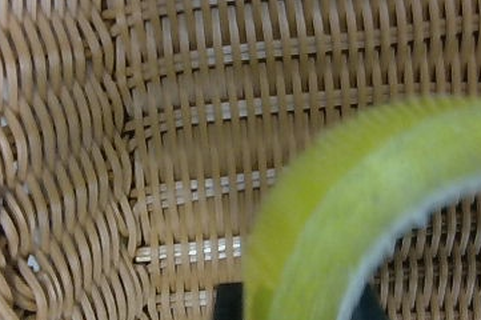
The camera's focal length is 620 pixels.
Locate the basket with one point. (Use 'N/A' if it's out of view.) Answer: (15, 116)
